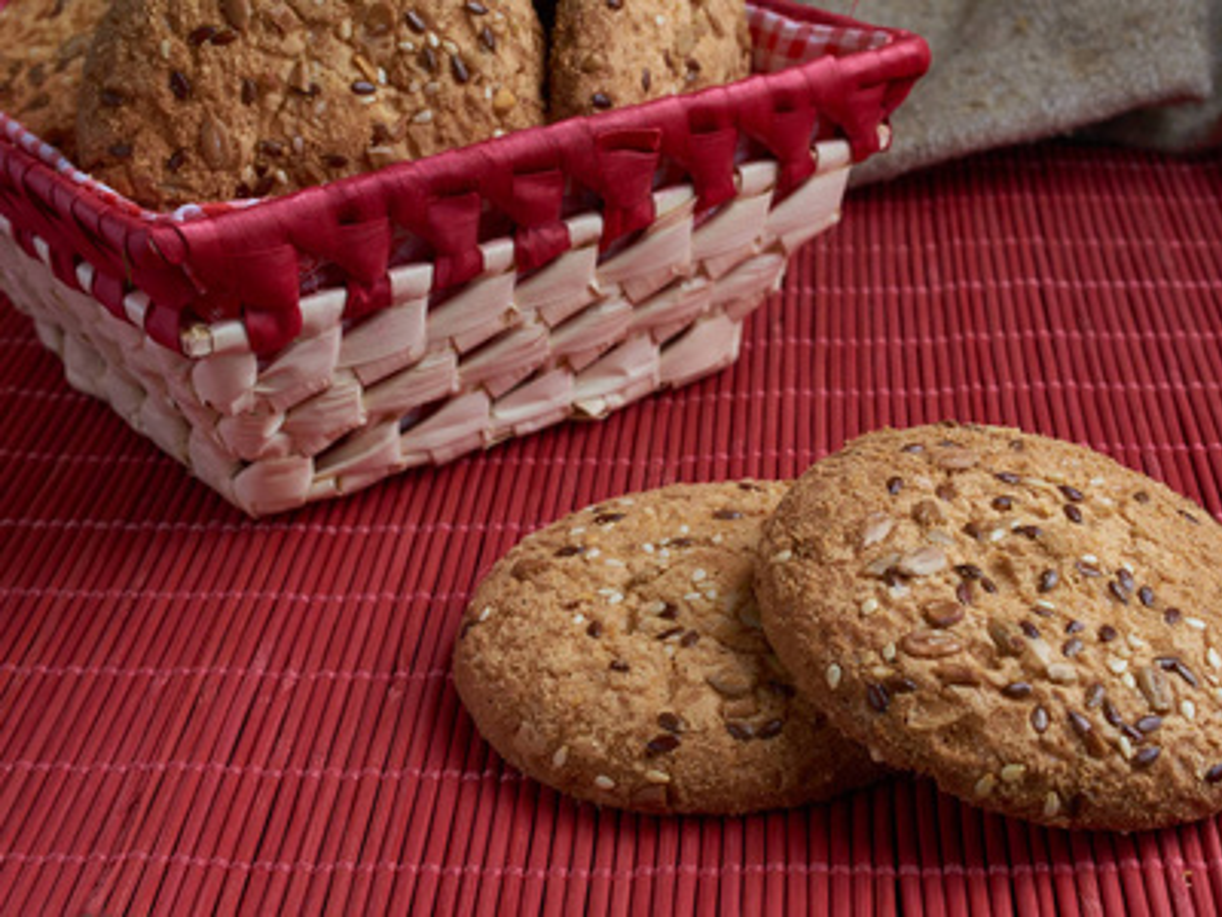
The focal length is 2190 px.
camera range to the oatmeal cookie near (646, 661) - 13 inches
